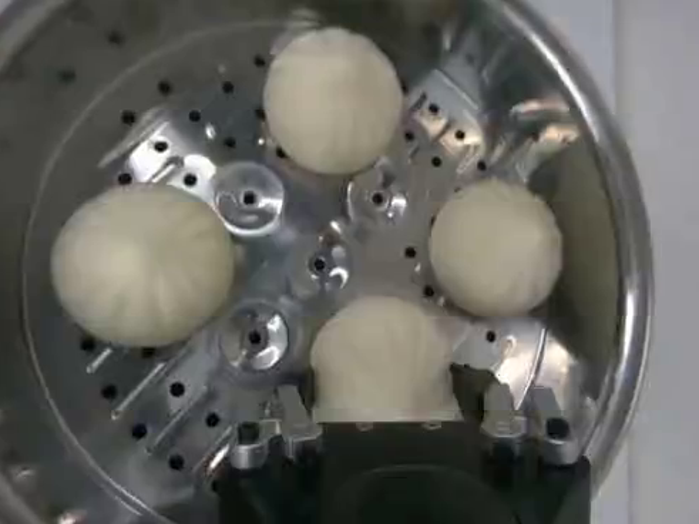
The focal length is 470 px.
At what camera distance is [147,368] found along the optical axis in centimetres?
22.4

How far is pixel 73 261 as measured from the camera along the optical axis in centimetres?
18.9

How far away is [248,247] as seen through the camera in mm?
244

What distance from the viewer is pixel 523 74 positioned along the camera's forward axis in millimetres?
239

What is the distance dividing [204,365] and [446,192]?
0.531 ft

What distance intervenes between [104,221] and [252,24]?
0.14 meters

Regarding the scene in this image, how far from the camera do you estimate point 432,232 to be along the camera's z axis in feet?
0.85

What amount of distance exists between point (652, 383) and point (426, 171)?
31.6 centimetres

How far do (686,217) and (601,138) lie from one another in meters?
0.29

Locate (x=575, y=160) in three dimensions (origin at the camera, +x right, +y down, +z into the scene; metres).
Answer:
(0.117, -0.052, 0.236)

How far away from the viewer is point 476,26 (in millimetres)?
233

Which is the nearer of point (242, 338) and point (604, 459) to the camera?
point (604, 459)

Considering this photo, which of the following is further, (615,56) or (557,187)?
(615,56)

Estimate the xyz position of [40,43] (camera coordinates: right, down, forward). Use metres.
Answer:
(-0.121, -0.086, 0.186)

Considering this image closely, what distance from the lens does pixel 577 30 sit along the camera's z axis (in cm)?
50.3

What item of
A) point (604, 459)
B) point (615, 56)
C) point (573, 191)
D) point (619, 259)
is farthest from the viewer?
point (615, 56)

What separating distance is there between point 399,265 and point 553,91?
0.12m

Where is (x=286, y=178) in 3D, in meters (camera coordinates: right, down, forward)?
(-0.034, -0.045, 0.254)

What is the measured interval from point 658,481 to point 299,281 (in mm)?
389

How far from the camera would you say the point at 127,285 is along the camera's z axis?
0.614ft

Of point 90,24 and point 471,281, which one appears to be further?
point 471,281

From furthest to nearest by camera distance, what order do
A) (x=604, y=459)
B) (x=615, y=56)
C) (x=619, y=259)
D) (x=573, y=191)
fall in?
(x=615, y=56), (x=573, y=191), (x=619, y=259), (x=604, y=459)

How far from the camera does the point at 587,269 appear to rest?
0.23 m
